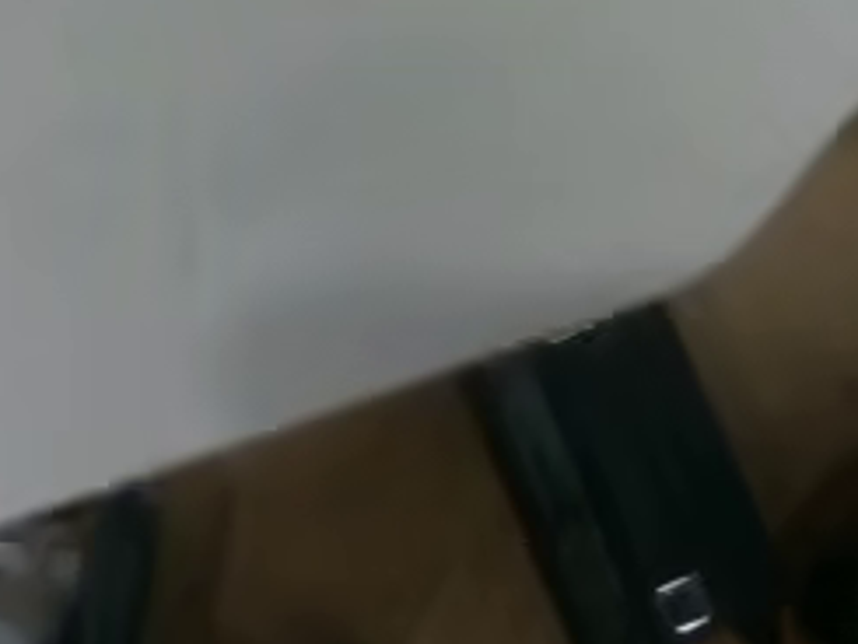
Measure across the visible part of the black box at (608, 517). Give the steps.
Actual size: about 11.9 cm
Opposite edges: (534, 548), (738, 464)
Size in the image = sqrt((738 - 534)^2 + (548 - 464)^2) = 221 px
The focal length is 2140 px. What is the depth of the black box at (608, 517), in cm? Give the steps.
Distance = focal length * actual size / size in the image = 2140 * 11.9 / 221 = 115.2 cm
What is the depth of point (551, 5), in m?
0.413
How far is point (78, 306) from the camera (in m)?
0.410
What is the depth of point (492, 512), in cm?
119.1
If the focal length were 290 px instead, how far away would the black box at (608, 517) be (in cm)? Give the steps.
Distance = focal length * actual size / size in the image = 290 * 11.9 / 221 = 15.6 cm
